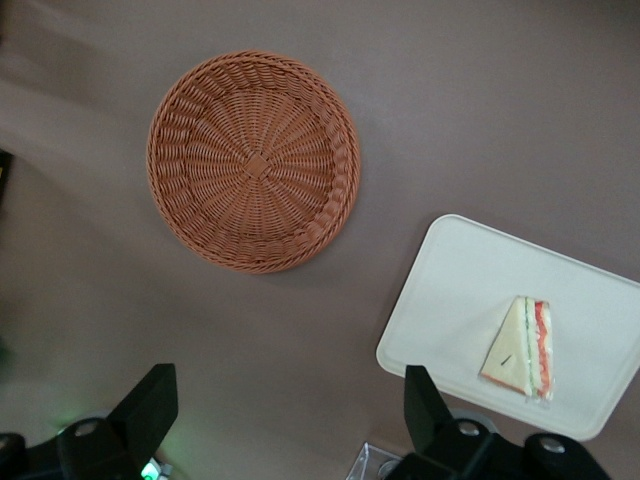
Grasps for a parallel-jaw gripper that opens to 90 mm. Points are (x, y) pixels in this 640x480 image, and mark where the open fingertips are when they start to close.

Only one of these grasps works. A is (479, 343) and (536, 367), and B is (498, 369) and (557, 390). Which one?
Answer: B

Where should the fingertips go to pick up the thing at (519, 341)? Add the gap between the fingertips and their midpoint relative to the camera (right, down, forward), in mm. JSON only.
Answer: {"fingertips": [[501, 389], [556, 380]], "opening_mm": 74, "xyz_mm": [285, 193, 532]}

